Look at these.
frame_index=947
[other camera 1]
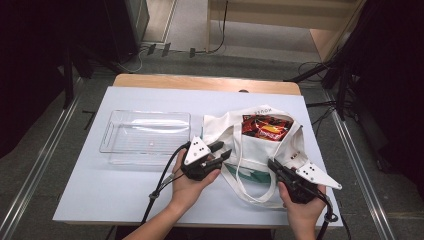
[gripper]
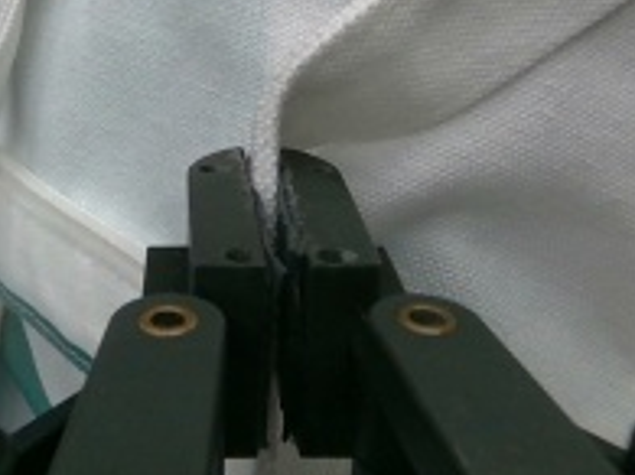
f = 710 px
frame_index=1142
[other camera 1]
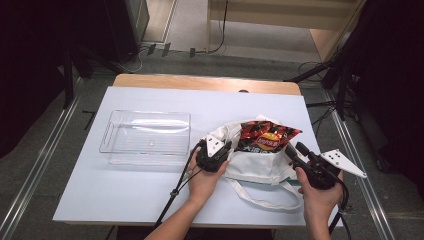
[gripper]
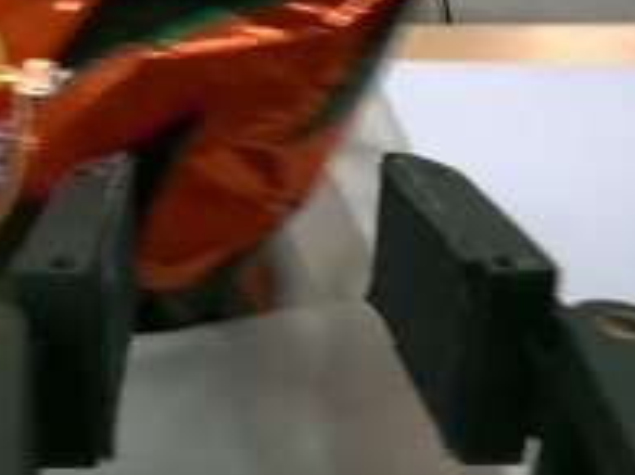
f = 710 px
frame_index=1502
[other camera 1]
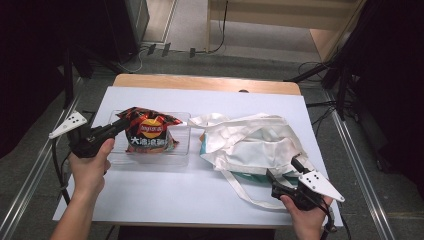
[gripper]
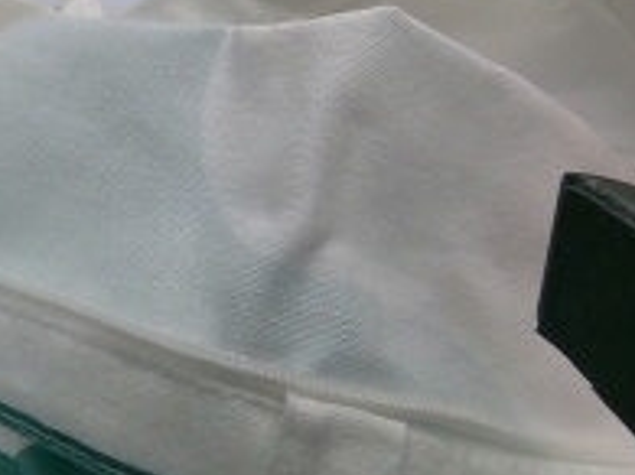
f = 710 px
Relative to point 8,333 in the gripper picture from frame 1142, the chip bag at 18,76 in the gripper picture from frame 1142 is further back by 0.086 m.
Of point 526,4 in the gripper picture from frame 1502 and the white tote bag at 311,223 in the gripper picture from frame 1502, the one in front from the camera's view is the white tote bag at 311,223 in the gripper picture from frame 1502.
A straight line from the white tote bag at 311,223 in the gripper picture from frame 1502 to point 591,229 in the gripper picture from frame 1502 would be 0.060 m long.
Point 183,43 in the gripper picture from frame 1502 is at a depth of 0.165 m.
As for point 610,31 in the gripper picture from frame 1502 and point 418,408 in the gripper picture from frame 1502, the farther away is point 610,31 in the gripper picture from frame 1502.
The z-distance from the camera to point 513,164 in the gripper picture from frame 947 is 0.103 m.
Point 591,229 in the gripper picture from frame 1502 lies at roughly 0.095 m from the camera.
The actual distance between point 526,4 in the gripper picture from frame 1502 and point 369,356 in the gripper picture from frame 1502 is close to 0.131 m.
